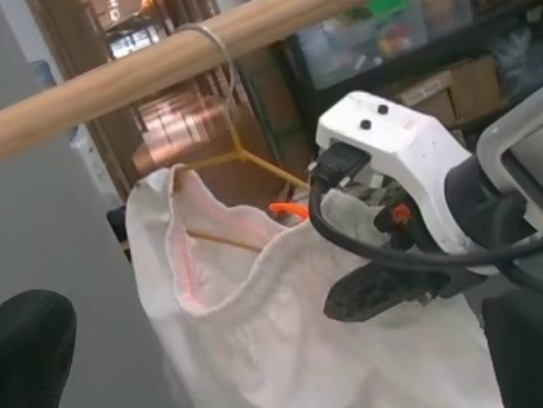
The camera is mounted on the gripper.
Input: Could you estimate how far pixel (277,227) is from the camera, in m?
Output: 0.380 m
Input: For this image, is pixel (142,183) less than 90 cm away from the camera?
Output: yes
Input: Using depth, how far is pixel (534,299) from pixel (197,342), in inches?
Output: 12.5 in
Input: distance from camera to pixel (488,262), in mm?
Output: 250 mm
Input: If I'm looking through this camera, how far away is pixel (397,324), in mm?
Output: 373 mm
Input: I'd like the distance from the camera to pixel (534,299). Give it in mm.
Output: 94 mm
